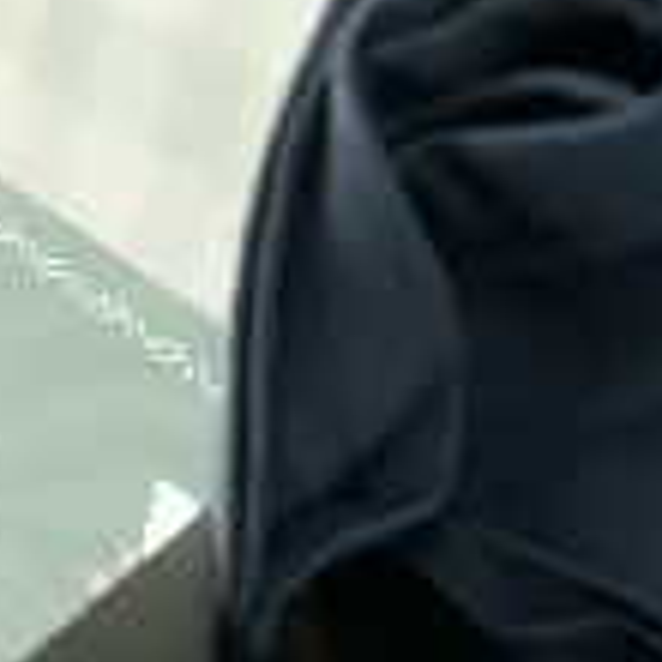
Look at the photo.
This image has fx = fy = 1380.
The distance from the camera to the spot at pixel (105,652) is 5.5 inches.
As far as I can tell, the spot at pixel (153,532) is 18.6 inches from the camera.
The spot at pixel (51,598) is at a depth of 20.3 inches.
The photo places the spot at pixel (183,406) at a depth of 18.0 inches.
